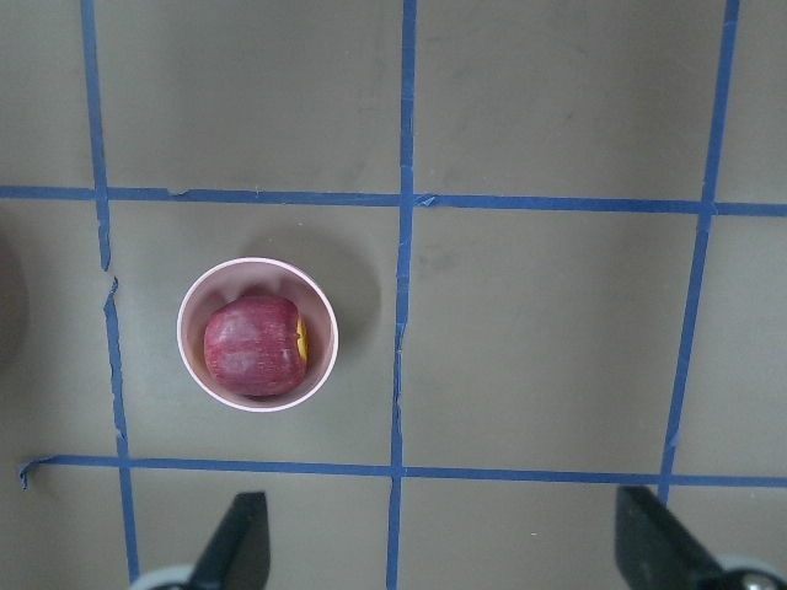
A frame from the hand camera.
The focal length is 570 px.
Question: Would the gripper still be short of the apple after advancing 0.1m in the direction it points? True or false?
Answer: True

Question: For the next grasp on the apple, shift left or shift right?
Answer: Left

Question: Along the gripper frame's vertical axis, how far is the apple from where the gripper points (metres)?
Answer: 0.004m up

Question: Is the bowl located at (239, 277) right of the gripper or left of it?
Answer: Left

Question: What's the range from the camera to the bowl (metres)?
Answer: 0.448m

